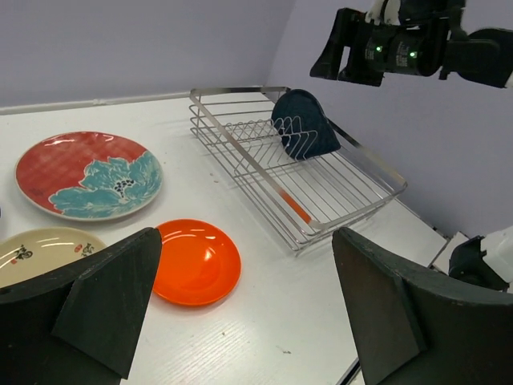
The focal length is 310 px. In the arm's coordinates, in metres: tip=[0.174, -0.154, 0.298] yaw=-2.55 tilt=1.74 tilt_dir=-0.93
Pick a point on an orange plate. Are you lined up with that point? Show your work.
Orange plate: at (198, 272)
Where the gripper would land if lowered vertically: below the picture
Error right in the picture ≈ 0.005 m
Error up in the picture ≈ 0.175 m
Picture right, in the arm's axes = (cos(yaw), sin(yaw)) = (cos(-2.55), sin(-2.55)) = (-0.830, -0.558)
Picture up, in the arm's axes = (-sin(yaw), cos(yaw)) = (0.558, -0.830)
Move = error right · picture right + error up · picture up = 0.005 · (-0.830, -0.558) + 0.175 · (0.558, -0.830) = (0.093, -0.148) m
Target = tip + move = (0.174, -0.154) + (0.093, -0.148) = (0.267, -0.302) m
Length of the move = √(0.093² + (-0.148)²) = 0.175 m
Lined up (within 0.02 m)? 0.175 ≥ 0.02, so no
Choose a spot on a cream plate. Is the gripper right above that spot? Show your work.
Cream plate: at (38, 252)
Where the gripper would land if lowered vertically: below the picture
Error right in the picture ≈ -0.206 m
Error up in the picture ≈ 0.159 m
Picture right, in the arm's axes = (cos(yaw), sin(yaw)) = (cos(-2.55), sin(-2.55)) = (-0.830, -0.558)
Picture up, in the arm's axes = (-sin(yaw), cos(yaw)) = (0.558, -0.830)
Move = error right · picture right + error up · picture up = -0.206 · (-0.830, -0.558) + 0.159 · (0.558, -0.830) = (0.260, -0.017) m
Target = tip + move = (0.174, -0.154) + (0.260, -0.017) = (0.434, -0.171) m
Length of the move = √(0.260² + (-0.017)²) = 0.261 m
Lined up (within 0.02 m)? 0.261 ≥ 0.02, so no
